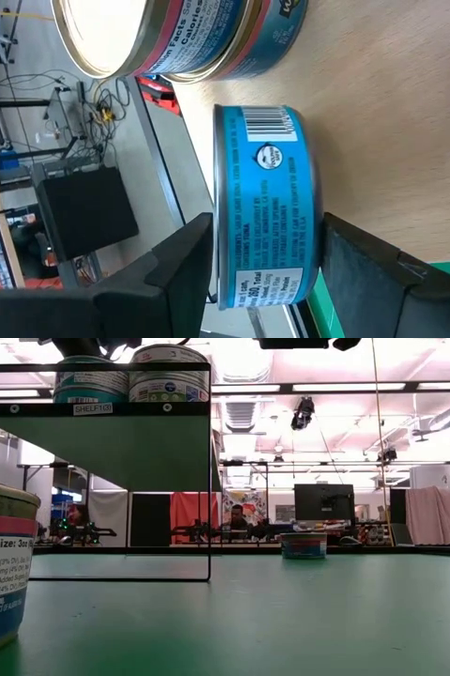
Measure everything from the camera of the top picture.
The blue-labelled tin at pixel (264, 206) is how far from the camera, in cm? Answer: 9.3 cm
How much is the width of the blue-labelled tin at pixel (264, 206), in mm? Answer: 34 mm
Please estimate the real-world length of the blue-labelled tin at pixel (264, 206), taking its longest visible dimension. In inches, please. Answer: 2.8 in
